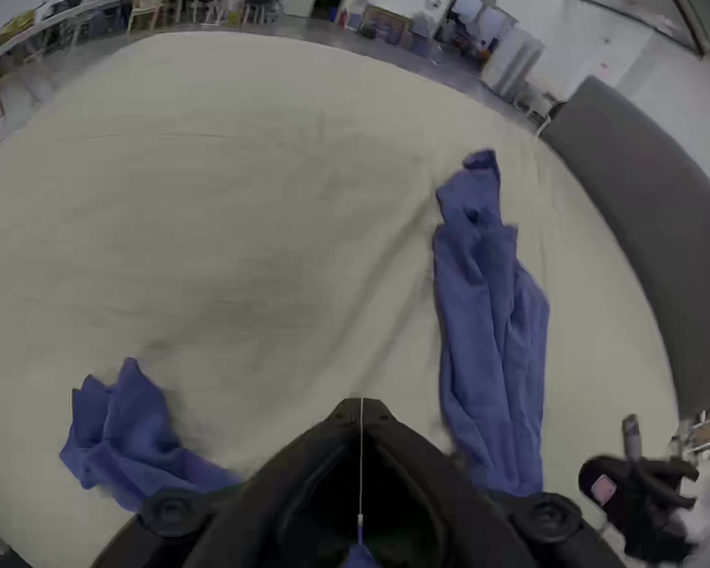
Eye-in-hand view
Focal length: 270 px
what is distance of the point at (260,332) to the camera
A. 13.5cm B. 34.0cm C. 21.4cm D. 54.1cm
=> C
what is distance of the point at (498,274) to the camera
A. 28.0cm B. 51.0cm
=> A
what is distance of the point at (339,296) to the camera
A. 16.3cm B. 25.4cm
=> B
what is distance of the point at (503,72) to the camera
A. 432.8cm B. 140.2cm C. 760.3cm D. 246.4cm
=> A
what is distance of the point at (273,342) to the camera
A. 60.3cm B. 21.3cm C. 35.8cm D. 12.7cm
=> B
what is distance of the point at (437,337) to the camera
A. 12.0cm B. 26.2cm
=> B
